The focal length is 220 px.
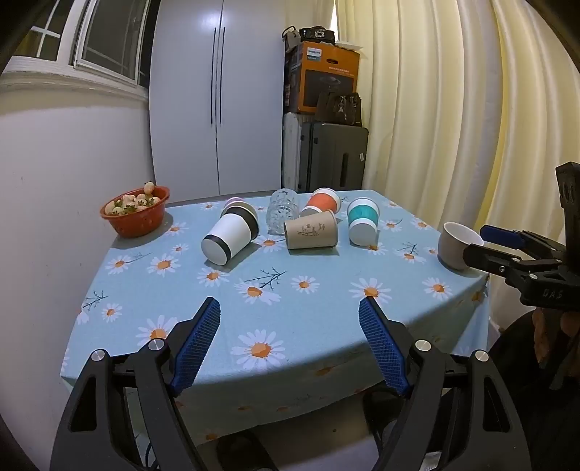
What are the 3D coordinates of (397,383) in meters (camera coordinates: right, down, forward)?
(0.038, 0.051, 0.062)

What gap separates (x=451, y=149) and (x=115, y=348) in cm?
126.1

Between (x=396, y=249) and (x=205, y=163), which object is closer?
(x=396, y=249)

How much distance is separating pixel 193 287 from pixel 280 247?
0.18 m

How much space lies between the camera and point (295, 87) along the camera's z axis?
1.28m

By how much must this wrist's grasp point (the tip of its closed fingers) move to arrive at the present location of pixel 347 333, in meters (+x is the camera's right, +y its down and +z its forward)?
(0.070, 0.078, 0.124)

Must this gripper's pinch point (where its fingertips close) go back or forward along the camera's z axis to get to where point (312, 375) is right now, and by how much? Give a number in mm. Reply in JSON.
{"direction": "forward", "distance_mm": 115}

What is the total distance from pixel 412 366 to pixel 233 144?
1.73 metres

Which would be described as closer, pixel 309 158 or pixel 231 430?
pixel 231 430

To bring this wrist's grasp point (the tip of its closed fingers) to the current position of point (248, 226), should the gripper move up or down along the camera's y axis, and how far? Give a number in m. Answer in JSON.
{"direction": "up", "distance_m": 0.062}

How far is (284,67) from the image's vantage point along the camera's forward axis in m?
1.31

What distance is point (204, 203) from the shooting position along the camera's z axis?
0.59 metres

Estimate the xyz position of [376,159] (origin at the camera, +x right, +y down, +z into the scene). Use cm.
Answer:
(54.2, -52.9, 128.2)

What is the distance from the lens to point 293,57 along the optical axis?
1207 millimetres

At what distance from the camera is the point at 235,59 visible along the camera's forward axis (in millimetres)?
1172

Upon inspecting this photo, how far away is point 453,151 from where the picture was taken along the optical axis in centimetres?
76.0

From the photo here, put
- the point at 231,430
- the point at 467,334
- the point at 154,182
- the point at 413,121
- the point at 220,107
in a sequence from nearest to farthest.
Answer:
1. the point at 231,430
2. the point at 467,334
3. the point at 413,121
4. the point at 220,107
5. the point at 154,182

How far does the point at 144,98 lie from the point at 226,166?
86.6 cm

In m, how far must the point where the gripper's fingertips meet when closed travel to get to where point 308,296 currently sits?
0.19

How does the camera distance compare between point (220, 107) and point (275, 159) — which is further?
point (275, 159)

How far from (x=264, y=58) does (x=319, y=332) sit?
5.817 ft

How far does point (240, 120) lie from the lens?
1.45m

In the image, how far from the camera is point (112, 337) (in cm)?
20.8

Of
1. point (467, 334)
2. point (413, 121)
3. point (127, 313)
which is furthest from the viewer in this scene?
point (413, 121)

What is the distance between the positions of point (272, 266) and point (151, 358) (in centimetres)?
31.0

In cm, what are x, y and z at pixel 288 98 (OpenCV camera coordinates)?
(-2.0, -108.6, 144.3)

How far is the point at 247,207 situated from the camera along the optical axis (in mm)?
416
